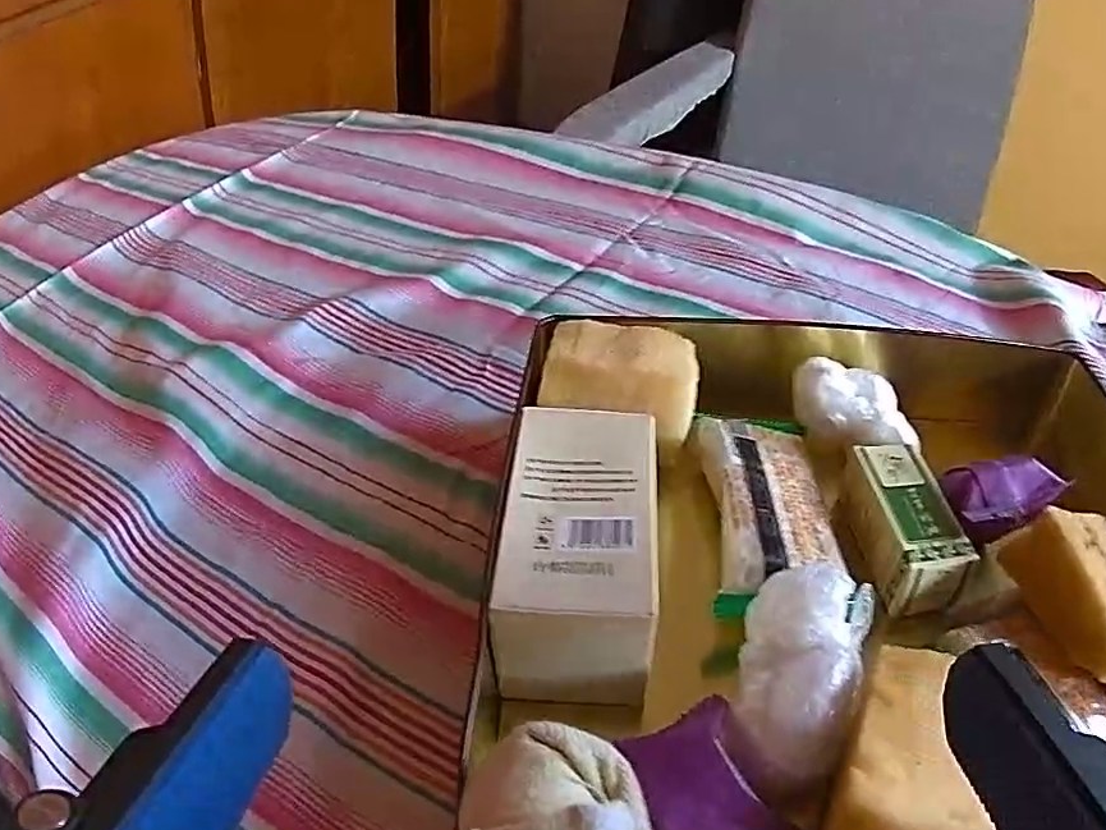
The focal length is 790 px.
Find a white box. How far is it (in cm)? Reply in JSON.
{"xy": [574, 559], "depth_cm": 24.1}
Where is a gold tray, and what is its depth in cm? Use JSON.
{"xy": [980, 398], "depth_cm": 37.5}
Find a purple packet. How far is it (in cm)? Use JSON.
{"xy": [994, 496], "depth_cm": 29.2}
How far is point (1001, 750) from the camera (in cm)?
8.3
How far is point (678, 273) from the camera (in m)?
0.49
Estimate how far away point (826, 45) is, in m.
0.94
